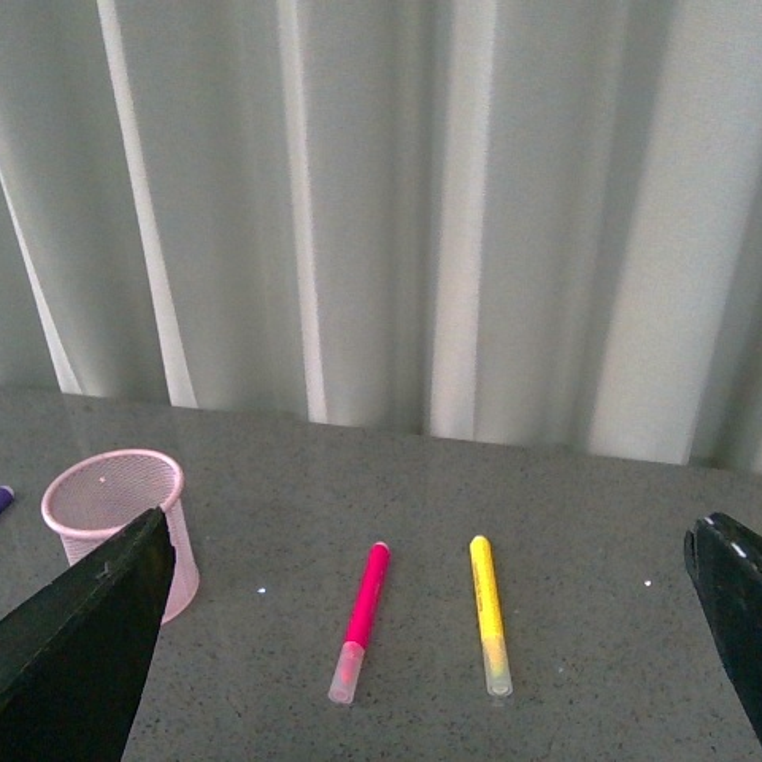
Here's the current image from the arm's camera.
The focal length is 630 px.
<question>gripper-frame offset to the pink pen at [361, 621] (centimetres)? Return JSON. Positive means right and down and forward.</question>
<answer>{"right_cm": -1.4, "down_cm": 28.3, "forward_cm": 21.7}</answer>
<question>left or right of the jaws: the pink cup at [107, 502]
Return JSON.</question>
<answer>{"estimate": "left"}</answer>
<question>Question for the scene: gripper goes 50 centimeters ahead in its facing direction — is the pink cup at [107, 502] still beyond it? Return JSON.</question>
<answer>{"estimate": false}</answer>
